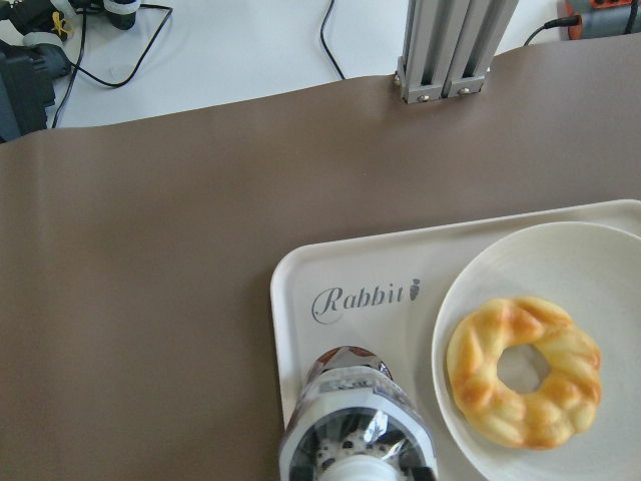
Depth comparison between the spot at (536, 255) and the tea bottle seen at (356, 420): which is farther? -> The spot at (536, 255).
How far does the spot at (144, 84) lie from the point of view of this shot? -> 54.5 cm.
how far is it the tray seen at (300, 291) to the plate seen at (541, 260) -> 18.5 cm.
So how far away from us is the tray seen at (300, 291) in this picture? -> 37.4 cm.
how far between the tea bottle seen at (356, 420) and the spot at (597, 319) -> 24.7 cm.
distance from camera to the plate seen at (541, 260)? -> 34.6 cm.
